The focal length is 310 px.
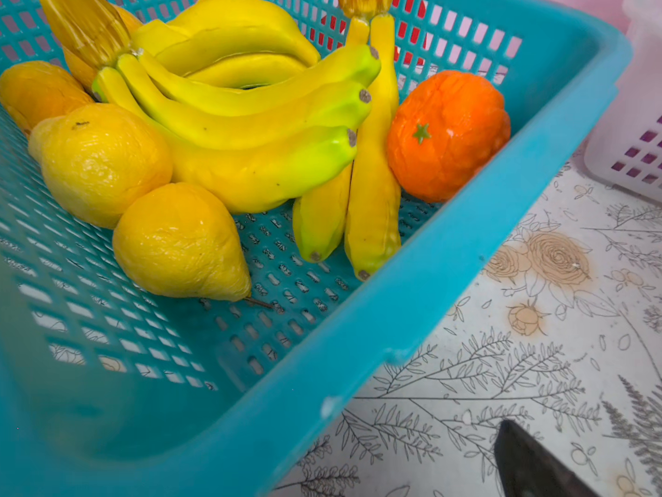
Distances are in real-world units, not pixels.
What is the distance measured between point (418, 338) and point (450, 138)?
12.6 centimetres

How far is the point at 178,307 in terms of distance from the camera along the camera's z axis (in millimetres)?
173

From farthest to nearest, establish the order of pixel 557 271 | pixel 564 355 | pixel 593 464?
pixel 557 271 → pixel 564 355 → pixel 593 464

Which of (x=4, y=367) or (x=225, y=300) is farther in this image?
(x=225, y=300)

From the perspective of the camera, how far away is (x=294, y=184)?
15.7cm

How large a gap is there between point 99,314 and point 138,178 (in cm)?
7.2

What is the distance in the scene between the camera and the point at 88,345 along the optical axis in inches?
3.78

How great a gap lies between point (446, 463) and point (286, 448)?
0.395 feet

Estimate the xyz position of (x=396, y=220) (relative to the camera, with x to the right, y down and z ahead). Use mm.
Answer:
(38, -14, 175)

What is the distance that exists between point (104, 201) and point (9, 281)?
0.229 feet

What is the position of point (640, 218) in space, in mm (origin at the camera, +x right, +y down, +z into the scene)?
(232, -21, 224)

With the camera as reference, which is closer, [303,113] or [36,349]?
[36,349]

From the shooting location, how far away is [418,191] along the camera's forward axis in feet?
0.588

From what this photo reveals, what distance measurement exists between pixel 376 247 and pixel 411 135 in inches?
2.50

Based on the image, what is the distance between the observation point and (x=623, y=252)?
205 millimetres

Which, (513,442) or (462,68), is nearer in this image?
(513,442)

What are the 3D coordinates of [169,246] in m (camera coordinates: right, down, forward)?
(-0.070, -0.001, 0.139)

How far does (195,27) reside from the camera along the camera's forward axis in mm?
235

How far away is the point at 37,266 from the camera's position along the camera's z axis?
108 millimetres

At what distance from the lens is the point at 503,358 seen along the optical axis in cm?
16.4

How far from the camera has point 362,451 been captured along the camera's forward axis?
13.9cm

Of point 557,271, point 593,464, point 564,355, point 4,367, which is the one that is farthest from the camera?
point 557,271

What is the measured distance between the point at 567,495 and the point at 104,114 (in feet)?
0.698
